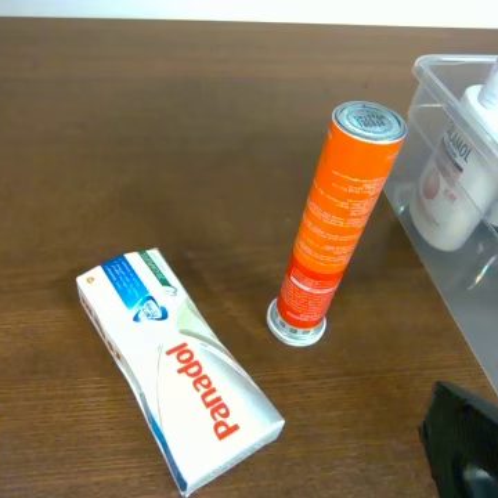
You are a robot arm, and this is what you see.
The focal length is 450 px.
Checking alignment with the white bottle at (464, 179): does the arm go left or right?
Right.
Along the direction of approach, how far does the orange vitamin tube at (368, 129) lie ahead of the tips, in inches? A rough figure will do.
4 inches.
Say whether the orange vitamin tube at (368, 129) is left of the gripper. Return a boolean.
False
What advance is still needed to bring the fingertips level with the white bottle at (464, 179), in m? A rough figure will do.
0.19 metres.
